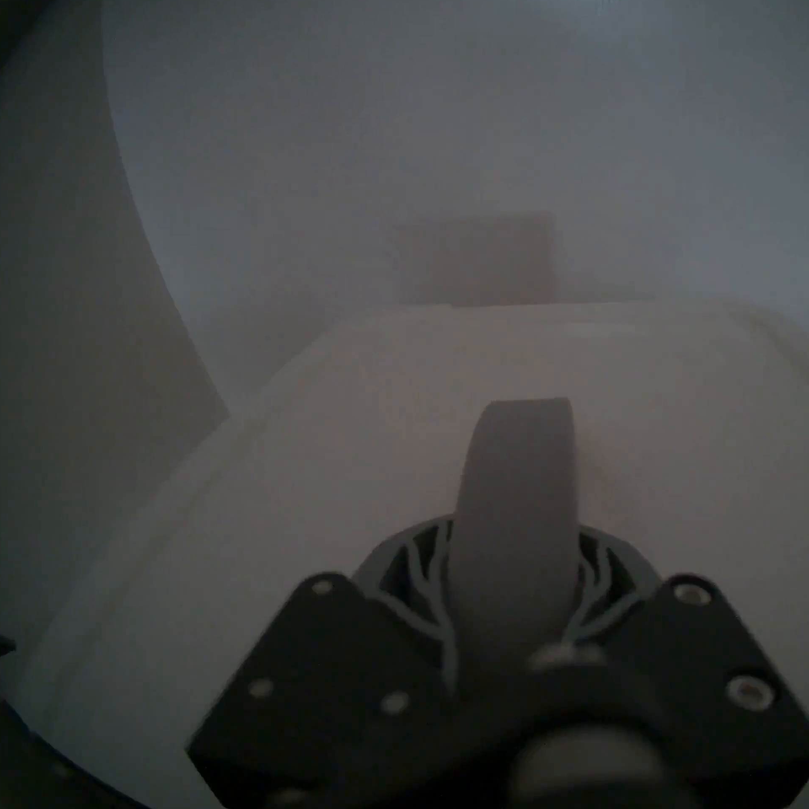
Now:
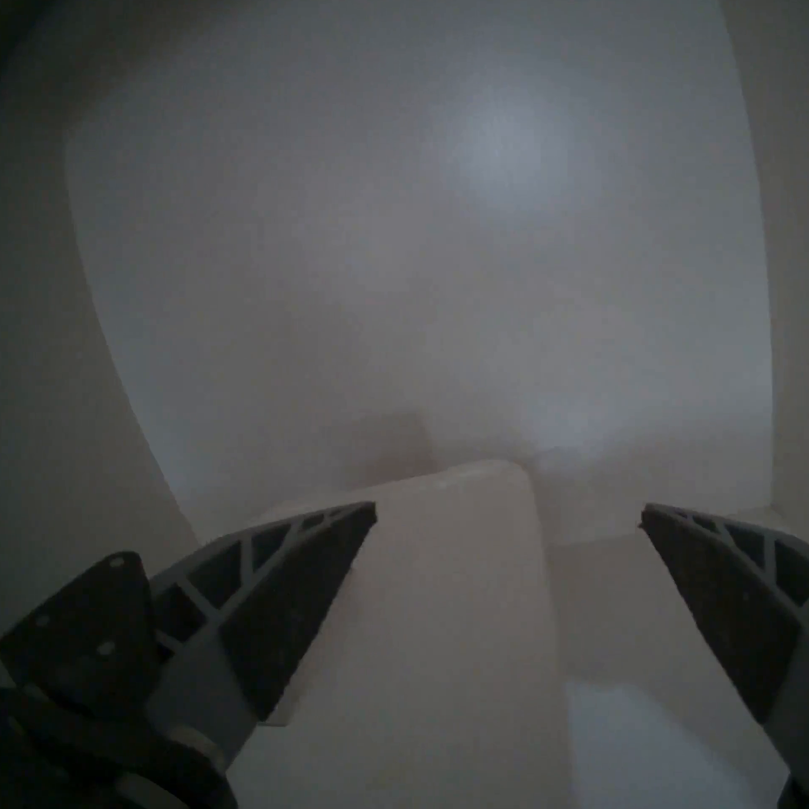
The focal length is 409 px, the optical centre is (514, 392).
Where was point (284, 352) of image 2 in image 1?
[359, 97]
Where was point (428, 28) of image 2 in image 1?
out of view
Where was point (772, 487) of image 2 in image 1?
out of view
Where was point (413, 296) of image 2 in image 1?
[583, 32]
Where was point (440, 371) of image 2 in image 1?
[595, 159]
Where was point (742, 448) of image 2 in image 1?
out of view
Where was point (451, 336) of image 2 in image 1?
[625, 106]
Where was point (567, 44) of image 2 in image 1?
out of view
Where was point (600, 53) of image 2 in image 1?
out of view
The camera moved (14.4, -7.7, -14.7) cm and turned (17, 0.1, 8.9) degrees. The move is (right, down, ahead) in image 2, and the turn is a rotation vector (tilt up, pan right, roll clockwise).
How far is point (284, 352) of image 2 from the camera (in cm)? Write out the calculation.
In image 1: (359, 97)
Lens distortion: too large to triangulate
Estimated depth ~ 54.0 cm
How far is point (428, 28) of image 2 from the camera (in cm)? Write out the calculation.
In image 1: out of view, so can't triangulate
Estimated depth ~ 40.6 cm
